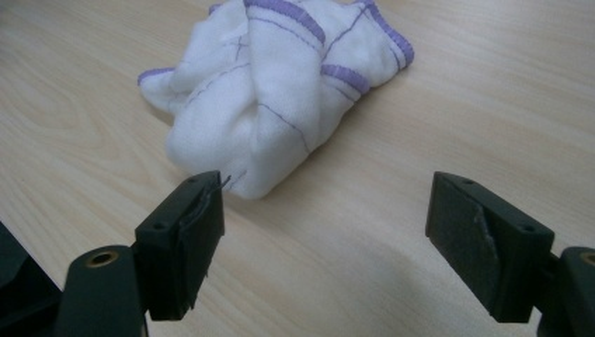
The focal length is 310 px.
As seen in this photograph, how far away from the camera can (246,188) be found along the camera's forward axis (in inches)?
5.51

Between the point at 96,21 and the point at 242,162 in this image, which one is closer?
the point at 242,162

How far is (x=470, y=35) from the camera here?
7.63 inches

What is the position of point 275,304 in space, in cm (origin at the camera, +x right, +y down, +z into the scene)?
(-0.9, 5.7, 12.7)

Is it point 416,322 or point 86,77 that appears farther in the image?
point 86,77

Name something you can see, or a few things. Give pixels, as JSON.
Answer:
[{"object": "cloth", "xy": [281, 84]}]

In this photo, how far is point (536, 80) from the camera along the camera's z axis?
17.0 centimetres

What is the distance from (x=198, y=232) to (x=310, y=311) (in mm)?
71

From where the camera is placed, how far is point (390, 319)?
0.12 metres

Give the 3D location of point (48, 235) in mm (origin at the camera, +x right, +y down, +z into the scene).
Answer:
(-127, 34, 155)

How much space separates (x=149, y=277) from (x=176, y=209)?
16 millimetres

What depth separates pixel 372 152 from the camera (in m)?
0.16

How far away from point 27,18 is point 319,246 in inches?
12.43

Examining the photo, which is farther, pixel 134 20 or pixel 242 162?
pixel 134 20

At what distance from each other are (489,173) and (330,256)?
0.09 metres

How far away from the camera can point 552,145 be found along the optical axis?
14.9 cm

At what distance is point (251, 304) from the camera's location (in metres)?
0.13

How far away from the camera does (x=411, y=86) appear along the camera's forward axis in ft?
0.58
